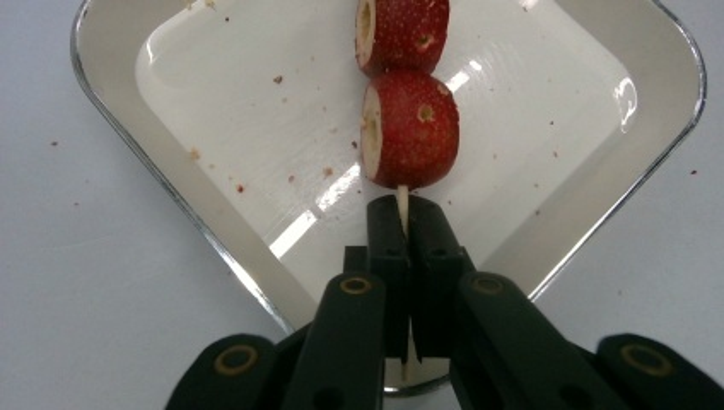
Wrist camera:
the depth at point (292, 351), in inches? approximately 2.6 inches
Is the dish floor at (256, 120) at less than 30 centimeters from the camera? yes
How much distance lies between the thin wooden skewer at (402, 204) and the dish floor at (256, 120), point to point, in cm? approximately 5.8 centimeters
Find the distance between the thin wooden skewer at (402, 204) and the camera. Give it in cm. approximately 9.1 centimeters
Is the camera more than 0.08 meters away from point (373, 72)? yes
